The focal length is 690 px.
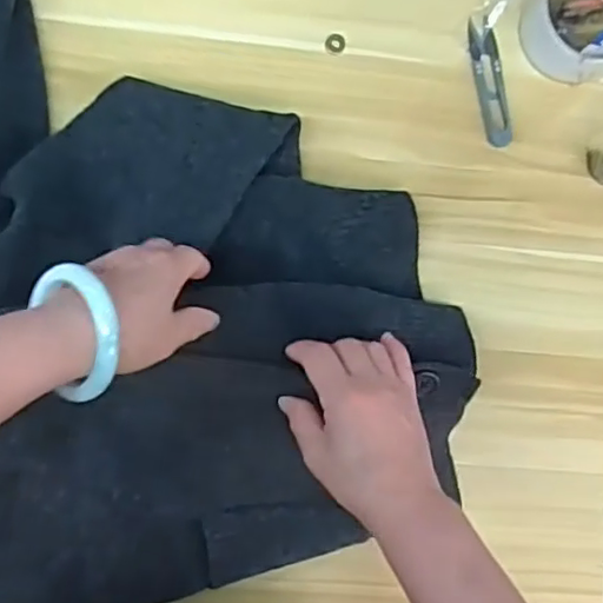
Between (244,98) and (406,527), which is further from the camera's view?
(244,98)

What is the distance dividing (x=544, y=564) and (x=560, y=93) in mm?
384

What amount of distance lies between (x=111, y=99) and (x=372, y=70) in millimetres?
200

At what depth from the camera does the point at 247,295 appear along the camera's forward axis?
47.1cm

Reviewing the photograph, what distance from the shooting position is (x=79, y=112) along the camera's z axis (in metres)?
0.510

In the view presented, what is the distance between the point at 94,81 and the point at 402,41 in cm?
23.8

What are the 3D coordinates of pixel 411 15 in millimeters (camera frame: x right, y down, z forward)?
(86, -224, 547)

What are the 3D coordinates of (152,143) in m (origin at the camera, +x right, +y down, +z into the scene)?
(-0.108, -0.114, 0.500)

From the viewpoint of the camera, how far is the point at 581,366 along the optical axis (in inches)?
22.39

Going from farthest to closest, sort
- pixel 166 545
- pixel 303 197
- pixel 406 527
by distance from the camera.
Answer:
pixel 303 197
pixel 166 545
pixel 406 527

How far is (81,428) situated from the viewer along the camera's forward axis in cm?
43.7

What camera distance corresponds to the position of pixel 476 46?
0.546 meters

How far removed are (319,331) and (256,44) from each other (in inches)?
9.10

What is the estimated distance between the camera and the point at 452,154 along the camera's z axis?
0.540 m

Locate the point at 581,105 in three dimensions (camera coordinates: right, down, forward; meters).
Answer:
(0.220, -0.154, 0.549)

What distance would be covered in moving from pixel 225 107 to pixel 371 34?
0.447ft

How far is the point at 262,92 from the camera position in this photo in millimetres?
536

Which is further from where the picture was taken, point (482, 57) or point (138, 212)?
point (482, 57)

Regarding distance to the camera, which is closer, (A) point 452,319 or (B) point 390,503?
(B) point 390,503

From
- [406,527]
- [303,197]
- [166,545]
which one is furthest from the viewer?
[303,197]

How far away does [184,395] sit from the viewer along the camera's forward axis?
1.479ft

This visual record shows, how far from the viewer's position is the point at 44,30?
518 millimetres

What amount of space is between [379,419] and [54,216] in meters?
0.254
